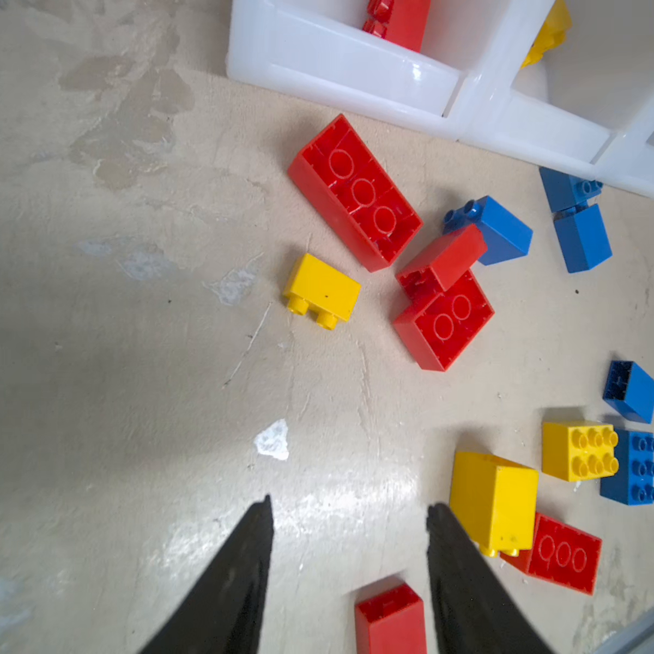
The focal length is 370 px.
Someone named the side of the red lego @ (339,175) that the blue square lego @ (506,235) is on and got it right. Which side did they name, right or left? Right.
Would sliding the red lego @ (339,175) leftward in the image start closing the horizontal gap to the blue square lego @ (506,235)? No.
